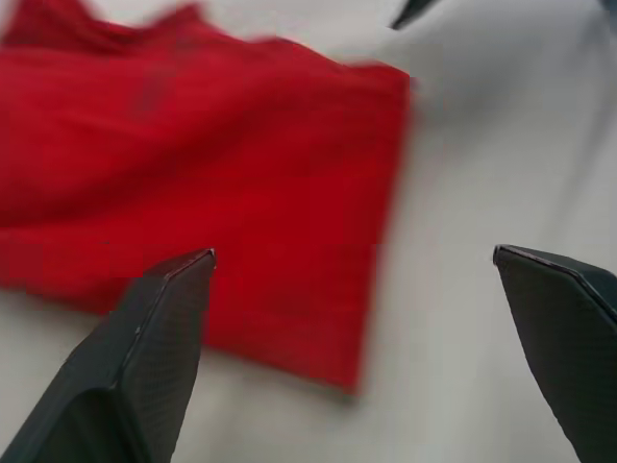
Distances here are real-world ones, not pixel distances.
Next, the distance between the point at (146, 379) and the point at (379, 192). About 12.9 cm.
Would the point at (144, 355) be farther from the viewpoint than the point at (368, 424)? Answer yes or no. No.
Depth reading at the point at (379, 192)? About 17.1 cm.
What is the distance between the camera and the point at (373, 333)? About 13.6 cm.
